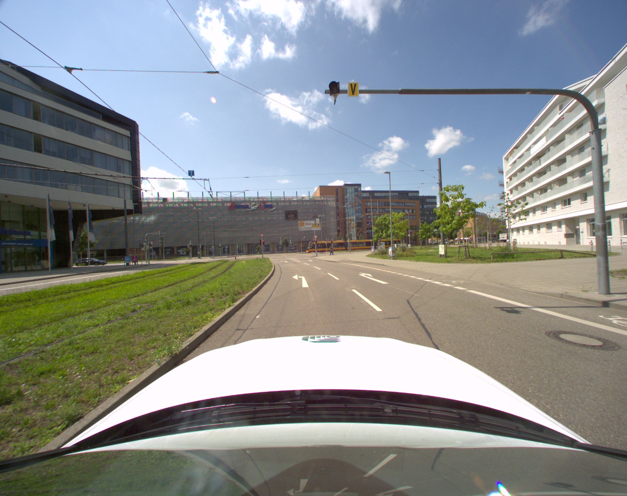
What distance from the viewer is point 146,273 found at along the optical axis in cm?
1786

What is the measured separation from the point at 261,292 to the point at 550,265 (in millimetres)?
14402

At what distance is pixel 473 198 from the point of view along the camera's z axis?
17906 millimetres

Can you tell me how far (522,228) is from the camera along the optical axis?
164ft

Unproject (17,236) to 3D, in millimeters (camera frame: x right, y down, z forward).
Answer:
(-38138, -1213, 29792)

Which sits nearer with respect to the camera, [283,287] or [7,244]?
[283,287]

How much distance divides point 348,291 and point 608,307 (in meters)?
6.31

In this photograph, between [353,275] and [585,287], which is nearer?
[585,287]

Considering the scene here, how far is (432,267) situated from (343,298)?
33.3ft

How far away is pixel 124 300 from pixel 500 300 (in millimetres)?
11201

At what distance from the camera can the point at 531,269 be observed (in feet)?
36.0

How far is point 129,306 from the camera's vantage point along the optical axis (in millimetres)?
6612

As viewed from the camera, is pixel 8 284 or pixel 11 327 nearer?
pixel 11 327

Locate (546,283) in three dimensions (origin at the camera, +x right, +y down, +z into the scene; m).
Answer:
(7.75, 1.25, 7.97)

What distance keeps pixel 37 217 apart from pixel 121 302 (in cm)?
4359

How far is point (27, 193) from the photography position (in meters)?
26.1

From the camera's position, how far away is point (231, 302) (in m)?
6.12

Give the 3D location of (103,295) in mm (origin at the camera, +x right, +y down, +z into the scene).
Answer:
(-7515, 1691, 8225)

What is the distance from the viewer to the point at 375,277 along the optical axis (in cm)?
1172

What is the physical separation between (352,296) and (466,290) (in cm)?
387

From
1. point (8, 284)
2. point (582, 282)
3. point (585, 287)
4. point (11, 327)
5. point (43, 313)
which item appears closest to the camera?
point (11, 327)

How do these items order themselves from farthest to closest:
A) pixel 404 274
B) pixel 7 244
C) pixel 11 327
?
pixel 7 244 → pixel 404 274 → pixel 11 327

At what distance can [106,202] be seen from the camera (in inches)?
1288
